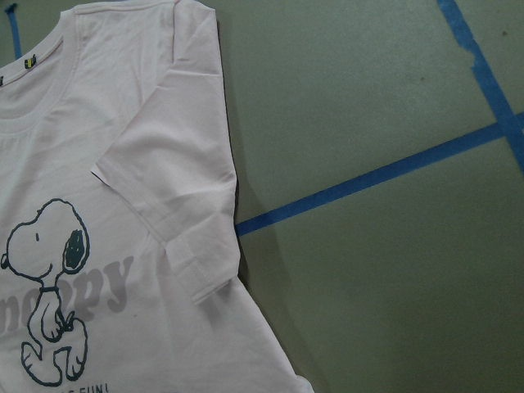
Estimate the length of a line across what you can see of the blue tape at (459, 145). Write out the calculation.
Actual span ≈ 19.4 cm
Edge pixels: (235, 229), (502, 129)
Span in the image = √((502 - 235)² + (229 - 129)²) = 285 px
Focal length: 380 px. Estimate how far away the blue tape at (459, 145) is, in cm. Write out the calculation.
Distance = focal length × actual span / span in the image = 380 × 19.4 / 285 = 25.9 cm
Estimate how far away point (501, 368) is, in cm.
22.0
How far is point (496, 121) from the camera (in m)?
0.238
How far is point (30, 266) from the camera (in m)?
0.375
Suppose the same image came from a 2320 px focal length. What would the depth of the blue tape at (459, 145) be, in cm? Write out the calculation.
Distance = focal length × actual span / span in the image = 2320 × 19.4 / 285 = 157.9 cm
